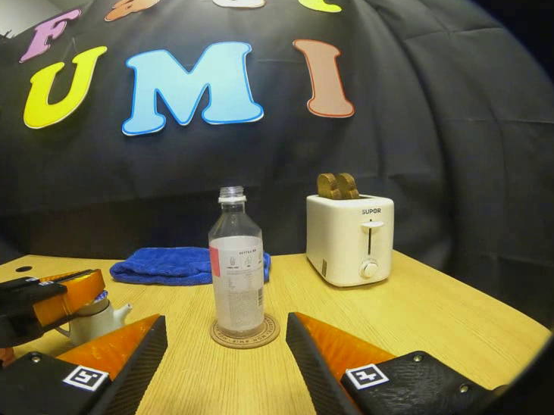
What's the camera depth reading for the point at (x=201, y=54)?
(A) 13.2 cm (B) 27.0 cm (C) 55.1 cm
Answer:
C
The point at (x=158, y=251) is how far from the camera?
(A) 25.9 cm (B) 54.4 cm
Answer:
B
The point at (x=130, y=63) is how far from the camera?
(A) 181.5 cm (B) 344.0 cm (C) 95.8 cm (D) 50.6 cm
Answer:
D
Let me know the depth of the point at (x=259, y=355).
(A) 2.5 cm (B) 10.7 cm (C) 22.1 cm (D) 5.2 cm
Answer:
C
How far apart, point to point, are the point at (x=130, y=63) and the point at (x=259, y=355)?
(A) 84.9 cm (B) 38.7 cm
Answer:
A
